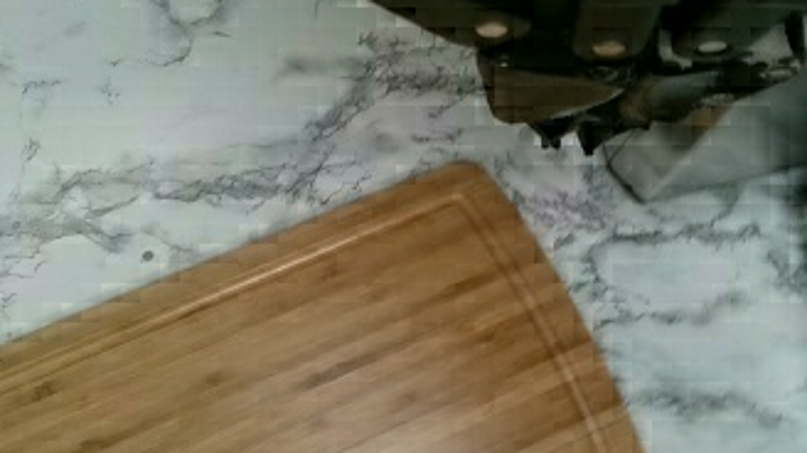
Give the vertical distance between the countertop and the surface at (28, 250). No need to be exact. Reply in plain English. It's 0.00 m up.
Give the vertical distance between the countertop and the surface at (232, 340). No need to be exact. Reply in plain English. Its height is 0.02 m.
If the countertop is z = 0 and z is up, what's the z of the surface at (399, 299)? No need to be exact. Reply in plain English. Its height is 0.02 m.
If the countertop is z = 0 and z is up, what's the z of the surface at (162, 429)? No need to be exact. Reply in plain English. It's 0.02 m up.
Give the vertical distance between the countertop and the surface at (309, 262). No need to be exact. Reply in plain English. Its height is 0.02 m.
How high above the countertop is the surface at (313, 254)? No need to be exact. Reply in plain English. It's 0.02 m up.
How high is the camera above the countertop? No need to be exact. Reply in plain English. It's 0.43 m up.
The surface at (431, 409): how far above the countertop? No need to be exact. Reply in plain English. Its height is 0.02 m.
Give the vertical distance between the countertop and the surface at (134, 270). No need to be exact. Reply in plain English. Its height is 0.00 m.
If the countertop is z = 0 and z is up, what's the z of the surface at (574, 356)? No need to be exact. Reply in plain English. It's 0.02 m up.
